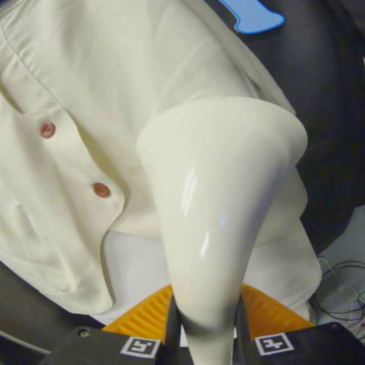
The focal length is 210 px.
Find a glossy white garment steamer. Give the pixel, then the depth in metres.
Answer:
[215,216], 0.097 metres

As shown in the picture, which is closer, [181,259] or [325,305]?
[181,259]

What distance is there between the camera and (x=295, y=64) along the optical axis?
439 mm

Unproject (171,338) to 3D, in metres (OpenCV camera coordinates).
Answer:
(-0.008, 0.080, 0.070)

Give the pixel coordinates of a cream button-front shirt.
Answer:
(96,86)

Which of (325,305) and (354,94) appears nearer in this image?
(354,94)

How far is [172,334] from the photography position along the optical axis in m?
0.074

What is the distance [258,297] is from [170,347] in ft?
0.213

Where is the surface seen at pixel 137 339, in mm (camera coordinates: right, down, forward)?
(-21, 71, 61)

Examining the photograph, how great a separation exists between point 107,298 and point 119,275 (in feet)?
0.158

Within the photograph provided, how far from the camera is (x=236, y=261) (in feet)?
0.318

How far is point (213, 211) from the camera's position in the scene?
0.320ft

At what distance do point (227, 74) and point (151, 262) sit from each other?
21.3 cm

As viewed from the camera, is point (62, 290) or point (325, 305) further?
point (325, 305)

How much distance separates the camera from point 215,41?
0.150 meters

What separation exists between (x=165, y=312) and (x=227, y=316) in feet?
0.115

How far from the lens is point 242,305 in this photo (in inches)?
3.67

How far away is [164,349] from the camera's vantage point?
0.060 meters

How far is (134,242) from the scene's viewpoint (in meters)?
0.195
